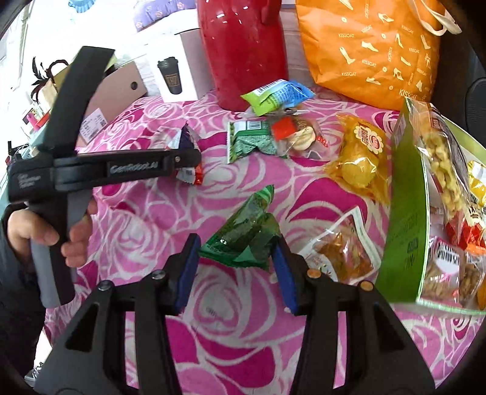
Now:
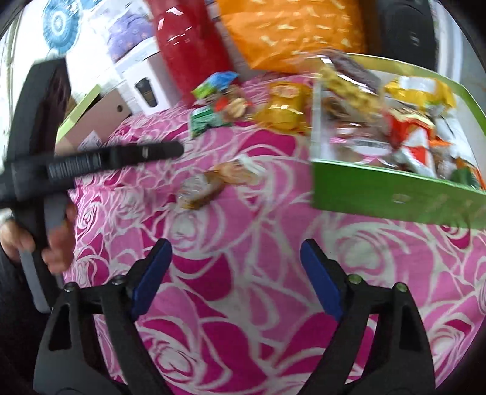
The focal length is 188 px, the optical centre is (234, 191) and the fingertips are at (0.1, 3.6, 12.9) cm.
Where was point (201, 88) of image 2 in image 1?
[260, 98]
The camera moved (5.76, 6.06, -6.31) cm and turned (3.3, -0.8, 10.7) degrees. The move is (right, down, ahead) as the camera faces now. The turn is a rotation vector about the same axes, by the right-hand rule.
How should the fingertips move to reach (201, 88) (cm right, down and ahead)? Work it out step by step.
In image 1: (260, 98)
Lens distortion: too large to triangulate
Depth by eye ≈ 23.1 cm
Right of the camera ≈ -4.6 cm
Down from the camera ≈ -14.4 cm
From the fingertips = (right, down, depth) - fingertips = (-4.6, -14.4, 23.1) - (0.1, 3.6, 12.9) = (-4.7, -18.0, 10.2) cm
Between the fingers? no
